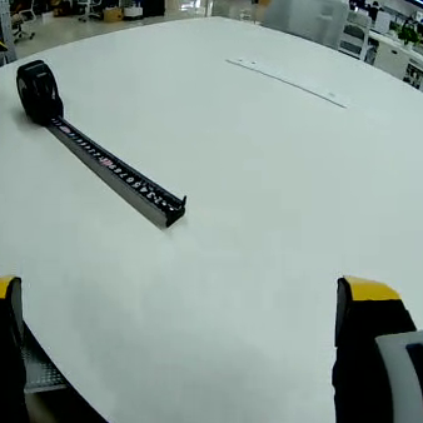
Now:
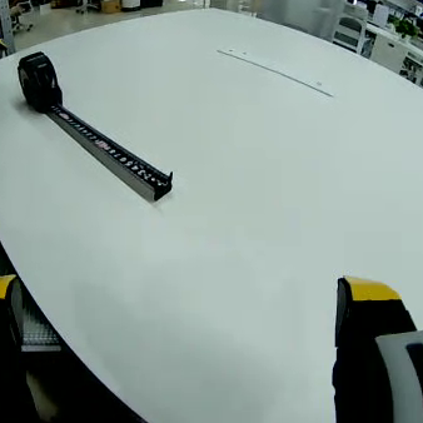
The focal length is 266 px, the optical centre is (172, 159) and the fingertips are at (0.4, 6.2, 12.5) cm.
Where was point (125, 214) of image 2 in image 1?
[134, 240]
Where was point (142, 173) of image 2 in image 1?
[151, 196]
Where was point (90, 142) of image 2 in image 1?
[94, 159]
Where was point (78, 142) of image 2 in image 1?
[80, 158]
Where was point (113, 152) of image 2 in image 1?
[119, 171]
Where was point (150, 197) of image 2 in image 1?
[161, 224]
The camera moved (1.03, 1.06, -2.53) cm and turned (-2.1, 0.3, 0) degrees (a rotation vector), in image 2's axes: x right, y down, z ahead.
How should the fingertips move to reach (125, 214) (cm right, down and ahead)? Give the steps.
In image 1: (134, 240)
Lens distortion: too large to triangulate
Estimated depth ≈ 24.9 cm
Right of the camera ≈ -4.5 cm
Down from the camera ≈ 5.3 cm
Offset = (right, down, depth) - fingertips = (-4.5, 5.3, 24.9) - (0.4, 6.2, 12.5) = (-4.9, -0.9, 12.4) cm
If I closed now, would that point be between the fingertips? no
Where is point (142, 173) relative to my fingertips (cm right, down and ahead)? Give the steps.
In image 1: (151, 196)
Lens distortion: small
Corrected for the turn = (151, 196) rotated by (2.1, -0.3, 0) degrees = (150, 186)
Shift in y = 186 - 173 = 13 px
Pixels from centre = 186 - 159 = 27 px
Depth = (focal length · move down - pixels from centre · move ahead) / shift = (266 · 1.06 - 27 · (-2.53)) / 13 = (281.96 - (-68.31)) / 13 = 350.27 / 13 = 26.9 cm
Right of the camera = (x - centre x) · depth / focal length = (142 - 172) · 26.9 / 266 = -3.0 cm
Down from the camera = (y - centre y) · depth / focal length = (173 - 159) · 26.9 / 266 = 1.4 cm
Offset = (right, down, depth) - fingertips = (-3.0, 1.4, 26.9) - (0.4, 6.2, 12.5) = (-3.4, -4.8, 14.4) cm
If I closed now, would that point be between the fingertips? no
